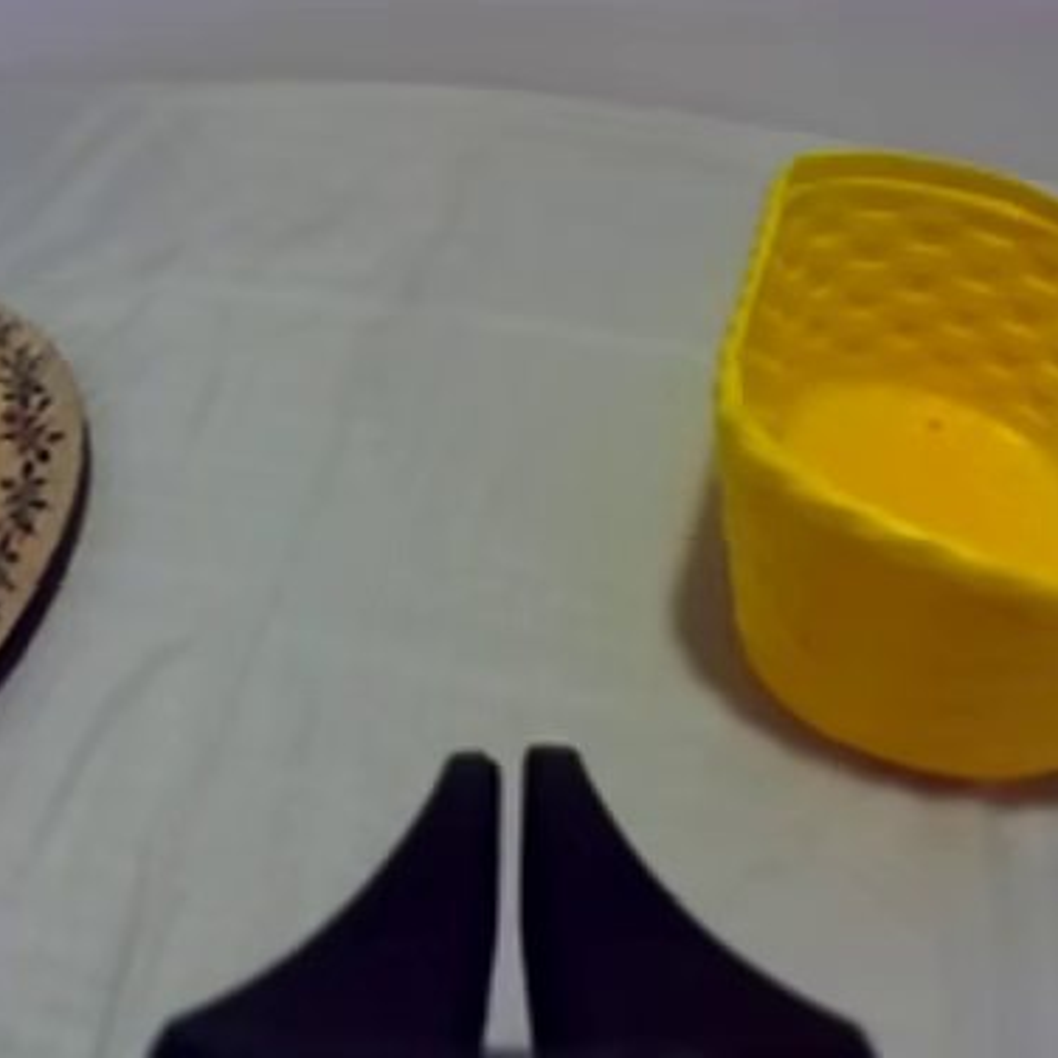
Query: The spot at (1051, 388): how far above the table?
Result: about 1.1 in
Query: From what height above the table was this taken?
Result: about 10.8 in
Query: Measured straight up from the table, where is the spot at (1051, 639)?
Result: about 3.5 in
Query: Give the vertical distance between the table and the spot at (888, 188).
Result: about 3.6 in
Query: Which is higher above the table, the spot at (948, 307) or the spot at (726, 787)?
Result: the spot at (948, 307)
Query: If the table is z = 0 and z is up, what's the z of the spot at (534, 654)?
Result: about 0.0 in
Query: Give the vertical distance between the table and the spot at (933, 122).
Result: about 1.1 in
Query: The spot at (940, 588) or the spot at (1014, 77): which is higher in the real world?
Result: the spot at (940, 588)
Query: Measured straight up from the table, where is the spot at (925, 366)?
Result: about 0.6 in
